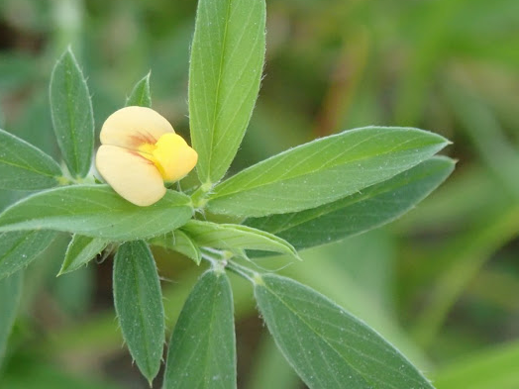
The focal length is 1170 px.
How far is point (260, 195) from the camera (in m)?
0.092
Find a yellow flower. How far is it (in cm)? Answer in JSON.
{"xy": [142, 154], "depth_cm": 9.0}
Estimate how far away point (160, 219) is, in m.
0.088
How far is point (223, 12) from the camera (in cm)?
9.2
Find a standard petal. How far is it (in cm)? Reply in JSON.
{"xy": [134, 128], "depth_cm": 9.1}
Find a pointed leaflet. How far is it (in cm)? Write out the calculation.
Position in the image: (324, 170)
Edges: (207, 206), (445, 139)
Span in the image = sqrt((445 - 207)**2 + (206 - 139)**2) = 247 px
Actual span ~ 1.9 cm
Depth = focal length * actual span / span in the image = 1170 * 1.9 / 247 = 9.0 cm
